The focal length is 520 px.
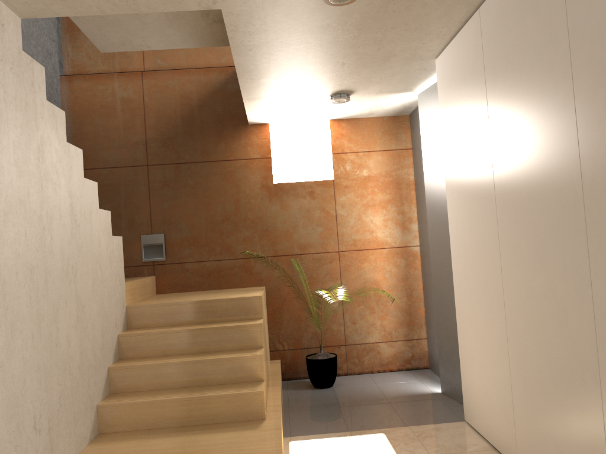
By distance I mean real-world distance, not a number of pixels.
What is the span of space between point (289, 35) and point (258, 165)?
7.14 feet

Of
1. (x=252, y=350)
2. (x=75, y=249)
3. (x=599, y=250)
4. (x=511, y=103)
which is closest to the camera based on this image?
(x=599, y=250)

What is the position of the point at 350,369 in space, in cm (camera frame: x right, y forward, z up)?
(46, 512, -139)

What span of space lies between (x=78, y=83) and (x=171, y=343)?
2.87 metres

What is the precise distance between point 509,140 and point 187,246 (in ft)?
11.0

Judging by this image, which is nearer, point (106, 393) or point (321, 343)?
point (106, 393)

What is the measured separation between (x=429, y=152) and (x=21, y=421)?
3.35 metres

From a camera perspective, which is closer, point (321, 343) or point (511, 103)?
point (511, 103)

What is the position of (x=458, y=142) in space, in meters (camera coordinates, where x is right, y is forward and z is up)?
(0.98, 3.31, 0.53)

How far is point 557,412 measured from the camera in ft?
7.59

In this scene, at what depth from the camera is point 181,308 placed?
13.4 ft

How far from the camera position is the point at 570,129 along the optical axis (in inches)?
81.2

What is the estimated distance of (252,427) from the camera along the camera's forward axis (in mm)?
3203

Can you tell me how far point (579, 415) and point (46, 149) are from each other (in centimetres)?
285

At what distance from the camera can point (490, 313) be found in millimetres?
2976

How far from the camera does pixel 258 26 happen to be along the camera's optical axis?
9.59ft

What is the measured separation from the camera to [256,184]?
5154 millimetres

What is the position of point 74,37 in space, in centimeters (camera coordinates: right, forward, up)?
(-227, 523, 189)

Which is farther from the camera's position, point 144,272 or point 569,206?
point 144,272

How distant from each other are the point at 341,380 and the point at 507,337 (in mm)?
2455

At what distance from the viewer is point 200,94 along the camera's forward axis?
16.9 feet

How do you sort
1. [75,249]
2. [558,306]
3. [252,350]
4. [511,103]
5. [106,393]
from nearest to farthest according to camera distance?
[558,306] < [511,103] < [75,249] < [106,393] < [252,350]

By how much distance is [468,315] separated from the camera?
3.33 m
